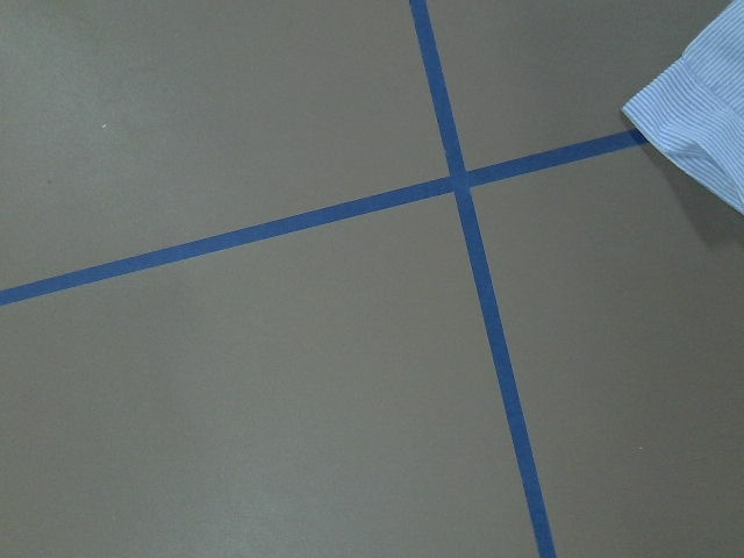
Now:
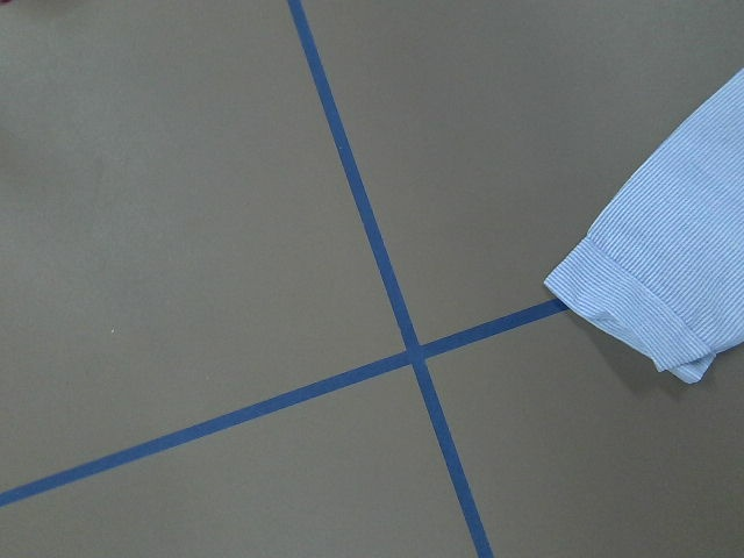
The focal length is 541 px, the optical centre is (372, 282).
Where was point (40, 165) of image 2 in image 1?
out of view
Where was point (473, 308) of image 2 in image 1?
[535, 132]
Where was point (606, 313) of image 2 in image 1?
[694, 145]
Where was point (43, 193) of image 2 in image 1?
out of view
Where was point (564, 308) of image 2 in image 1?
[642, 142]
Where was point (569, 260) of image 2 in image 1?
[657, 84]
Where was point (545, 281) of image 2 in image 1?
[624, 107]
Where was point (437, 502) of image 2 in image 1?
[465, 347]
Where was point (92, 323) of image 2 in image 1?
[82, 114]
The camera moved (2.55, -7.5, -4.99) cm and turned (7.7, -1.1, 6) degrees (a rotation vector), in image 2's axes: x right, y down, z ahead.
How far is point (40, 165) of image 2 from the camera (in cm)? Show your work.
Same point in image 1: out of view, so can't triangulate
Depth ≈ 44.8 cm
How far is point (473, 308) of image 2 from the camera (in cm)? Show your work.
Same point in image 1: (535, 132)
Lens distortion: small
With the camera's turn undone = (535, 132) rotated by (-7.7, 1.1, -6) degrees = (529, 191)
Shift in y = 191 - 308 = -117 px
Pixels from centre = 191 - 282 = -91 px
Depth = (focal length · move down - pixels from centre · move ahead) / shift = (541 · (-7.5) - (-91) · (-4.99)) / (-117) = (-4057.5 - 454.09) / (-117) = -4511.59 / (-117) = 38.6 cm
